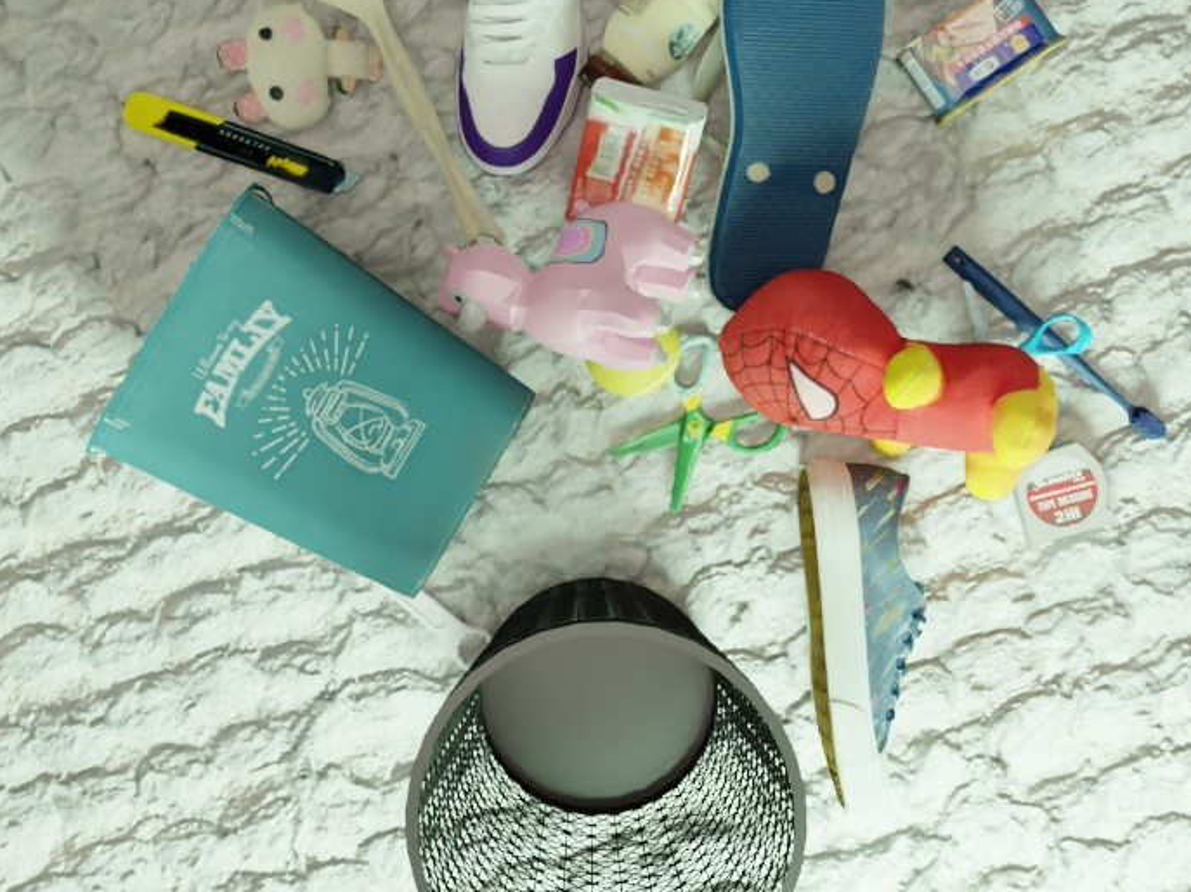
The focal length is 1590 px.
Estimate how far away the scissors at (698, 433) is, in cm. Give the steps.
Opposite edges: (610, 453), (713, 368)
True span across the line of sight ≈ 9.1 cm
Apparent span = √((713 − 610)² + (453 − 368)²) = 134 px
Distance = focal length × true span / apparent span = 1590 × 9.1 / 134 = 108.0 cm
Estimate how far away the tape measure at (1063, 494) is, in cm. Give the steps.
Opposite edges: (1016, 507), (1107, 479)
True span across the line of sight ≈ 6.5 cm
Apparent span = √((1107 − 1016)² + (507 − 479)²) = 95 px
Distance = focal length × true span / apparent span = 1590 × 6.5 / 95 = 108.8 cm
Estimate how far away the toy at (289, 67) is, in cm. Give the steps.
Opposite edges: (217, 57), (380, 57)
True span across the line of sight ≈ 11.2 cm
Apparent span = 380 − 217 = 163 px
Distance = focal length × true span / apparent span = 1590 × 11.2 / 163 = 109.3 cm
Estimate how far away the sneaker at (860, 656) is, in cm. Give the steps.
Opposite edges: (842, 461), (869, 809)
True span across the line of sight ≈ 23.2 cm
Apparent span = √((869 − 842)² + (809 − 461)²) = 349 px
Distance = focal length × true span / apparent span = 1590 × 23.2 / 349 = 105.7 cm
